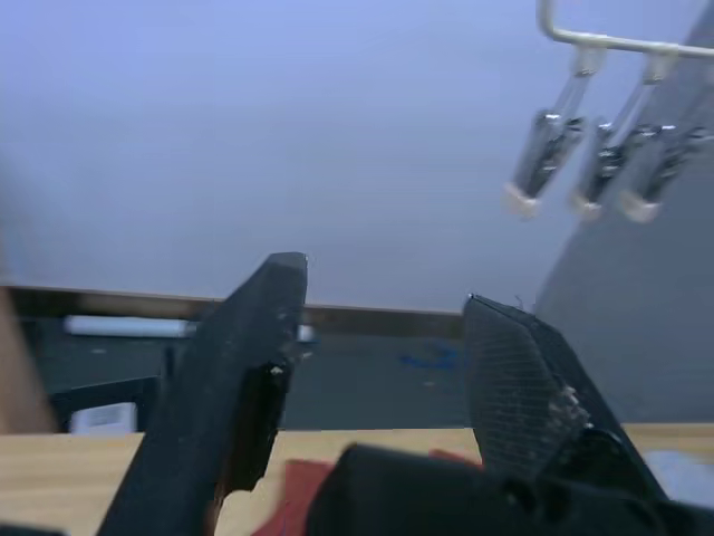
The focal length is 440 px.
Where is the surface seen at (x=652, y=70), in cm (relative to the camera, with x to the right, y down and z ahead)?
(19.5, -13.3, 28.6)

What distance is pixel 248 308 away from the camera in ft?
0.232

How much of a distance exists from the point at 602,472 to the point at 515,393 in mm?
18

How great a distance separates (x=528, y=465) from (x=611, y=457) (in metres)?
0.012

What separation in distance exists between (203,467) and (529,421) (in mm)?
49

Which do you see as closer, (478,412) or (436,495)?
(436,495)

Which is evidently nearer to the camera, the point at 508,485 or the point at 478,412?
the point at 508,485

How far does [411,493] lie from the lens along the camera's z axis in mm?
41

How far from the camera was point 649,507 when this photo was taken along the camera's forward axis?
4.3 centimetres

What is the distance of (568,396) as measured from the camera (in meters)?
0.064

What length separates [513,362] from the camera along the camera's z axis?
7.7 cm

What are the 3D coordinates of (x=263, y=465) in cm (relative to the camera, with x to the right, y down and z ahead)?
(-1.5, 3.0, 6.7)

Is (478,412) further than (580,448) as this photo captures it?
Yes

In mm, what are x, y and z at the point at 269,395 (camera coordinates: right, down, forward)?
(-14, 19, 65)

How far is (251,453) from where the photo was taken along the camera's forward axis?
0.066 metres

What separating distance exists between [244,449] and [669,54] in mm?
331

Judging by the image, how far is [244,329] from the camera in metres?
0.066

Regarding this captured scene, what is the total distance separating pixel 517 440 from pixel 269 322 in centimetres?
4.4

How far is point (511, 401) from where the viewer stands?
74 millimetres

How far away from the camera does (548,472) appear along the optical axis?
0.062 meters

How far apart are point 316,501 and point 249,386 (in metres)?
0.020
